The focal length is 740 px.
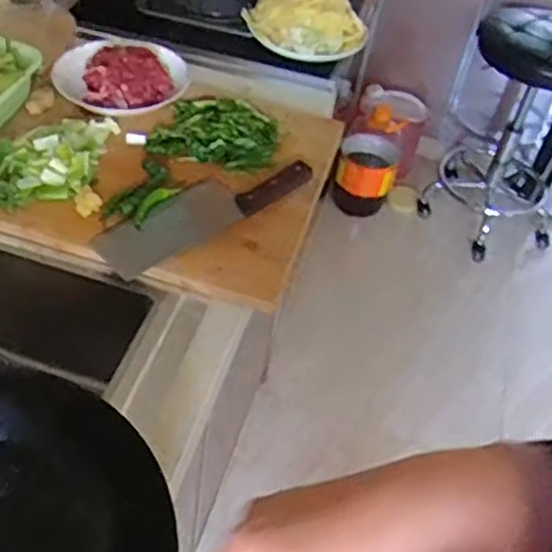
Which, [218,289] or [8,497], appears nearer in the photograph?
[8,497]

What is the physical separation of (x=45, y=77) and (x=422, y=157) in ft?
4.00

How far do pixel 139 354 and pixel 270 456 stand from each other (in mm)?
928

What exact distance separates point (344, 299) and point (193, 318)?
1005mm

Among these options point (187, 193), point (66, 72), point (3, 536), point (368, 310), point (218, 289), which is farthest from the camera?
point (368, 310)

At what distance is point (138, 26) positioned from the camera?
4.127ft

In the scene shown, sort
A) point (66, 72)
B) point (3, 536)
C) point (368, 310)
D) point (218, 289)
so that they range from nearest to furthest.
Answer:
point (3, 536) → point (218, 289) → point (66, 72) → point (368, 310)

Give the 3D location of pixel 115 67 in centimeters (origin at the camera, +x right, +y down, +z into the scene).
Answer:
(-22.2, -28.9, 99.0)

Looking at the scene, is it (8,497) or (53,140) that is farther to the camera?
(53,140)

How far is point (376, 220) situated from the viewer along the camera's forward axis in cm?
206.1

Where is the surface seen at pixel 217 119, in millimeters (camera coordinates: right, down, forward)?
(-80, -213, 988)

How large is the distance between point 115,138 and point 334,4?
0.44 metres

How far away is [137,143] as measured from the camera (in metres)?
0.97

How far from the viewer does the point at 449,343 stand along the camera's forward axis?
1.84 meters

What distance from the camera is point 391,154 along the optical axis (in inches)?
77.05

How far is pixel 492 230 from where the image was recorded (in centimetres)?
198.7

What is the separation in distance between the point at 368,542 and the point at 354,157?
1.73m

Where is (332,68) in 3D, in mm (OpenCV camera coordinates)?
(91, -335, 1185)

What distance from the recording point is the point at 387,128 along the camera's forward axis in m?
1.92

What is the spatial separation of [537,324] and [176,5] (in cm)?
122.8

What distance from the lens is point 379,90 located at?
1.99 m

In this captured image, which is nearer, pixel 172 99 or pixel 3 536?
pixel 3 536

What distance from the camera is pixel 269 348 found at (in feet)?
5.42
